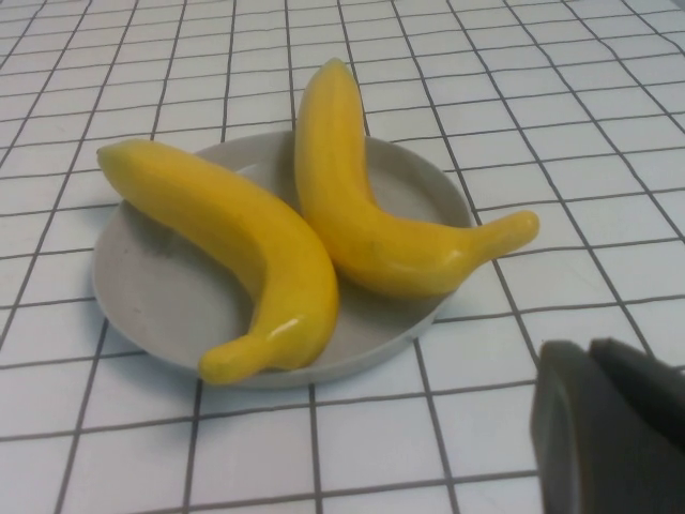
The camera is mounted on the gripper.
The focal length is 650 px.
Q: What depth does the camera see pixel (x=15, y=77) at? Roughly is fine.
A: 0.53 meters
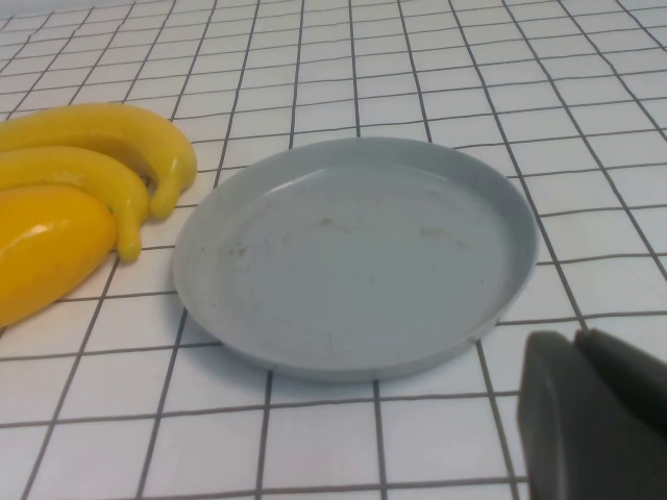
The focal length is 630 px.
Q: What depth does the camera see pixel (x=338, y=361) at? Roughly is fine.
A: 0.30 meters
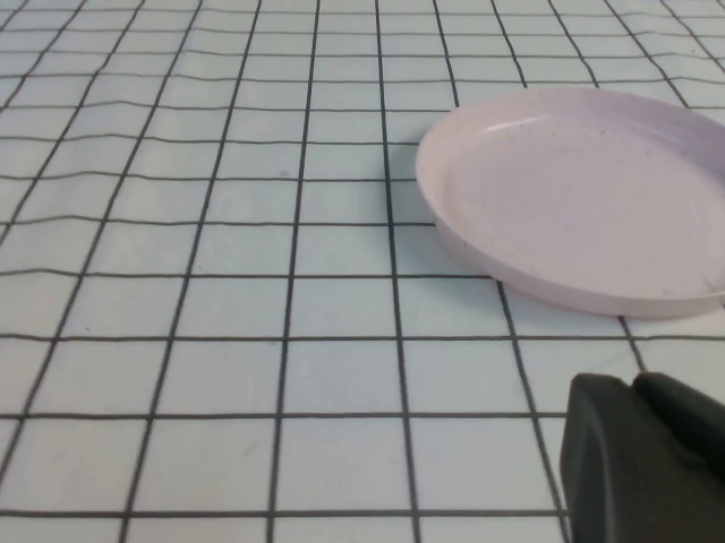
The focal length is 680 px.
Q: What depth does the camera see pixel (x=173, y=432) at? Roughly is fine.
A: 0.26 meters
